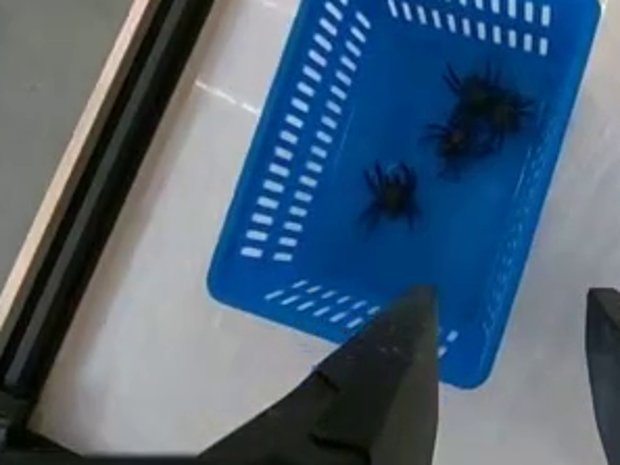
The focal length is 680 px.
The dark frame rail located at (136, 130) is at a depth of 34.6 cm.
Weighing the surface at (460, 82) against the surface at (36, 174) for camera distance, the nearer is the surface at (460, 82).
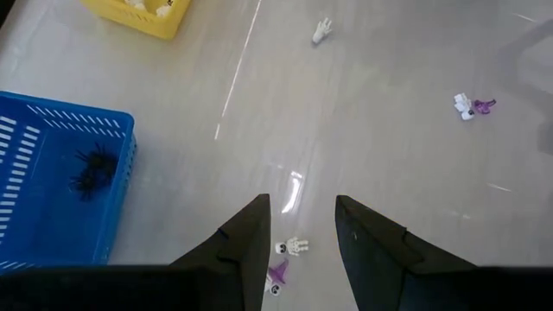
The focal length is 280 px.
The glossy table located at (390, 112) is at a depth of 34.7 cm.
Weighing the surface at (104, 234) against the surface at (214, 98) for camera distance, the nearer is the surface at (104, 234).
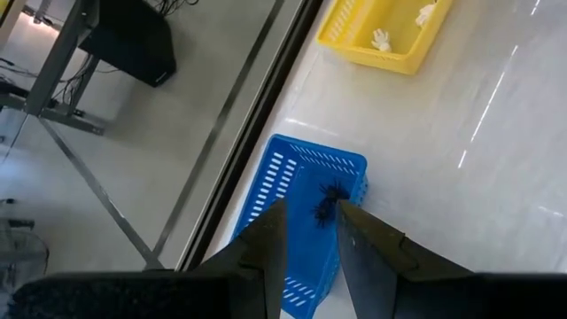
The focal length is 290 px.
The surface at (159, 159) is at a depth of 204.3 cm.
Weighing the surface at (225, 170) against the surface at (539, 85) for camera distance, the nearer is the surface at (539, 85).
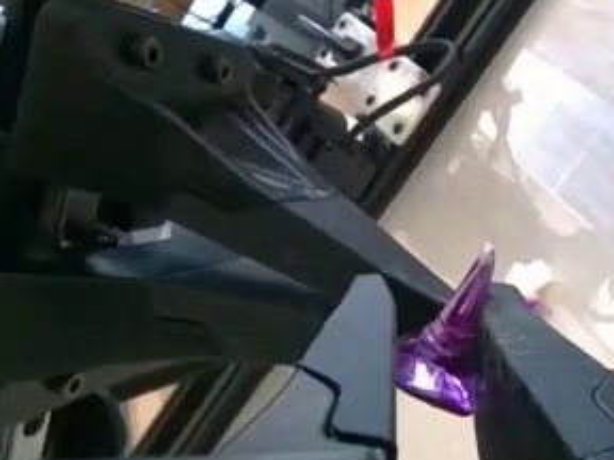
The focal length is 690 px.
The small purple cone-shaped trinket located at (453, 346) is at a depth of 9.8 cm.
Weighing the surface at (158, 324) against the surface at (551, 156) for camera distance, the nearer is the surface at (158, 324).
